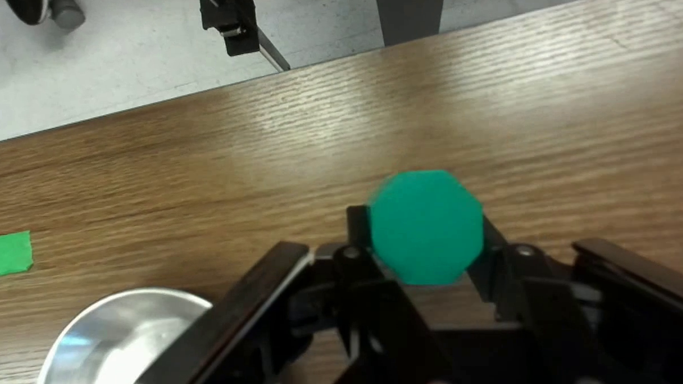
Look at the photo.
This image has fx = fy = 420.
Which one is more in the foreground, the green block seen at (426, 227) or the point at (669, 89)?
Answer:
The green block seen at (426, 227)
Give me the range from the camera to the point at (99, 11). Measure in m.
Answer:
1.078 m
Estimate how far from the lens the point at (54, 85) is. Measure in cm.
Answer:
110.3 cm
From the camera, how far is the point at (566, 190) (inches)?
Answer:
8.3 in
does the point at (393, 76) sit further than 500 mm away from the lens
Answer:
No
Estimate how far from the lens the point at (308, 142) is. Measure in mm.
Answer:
232 mm
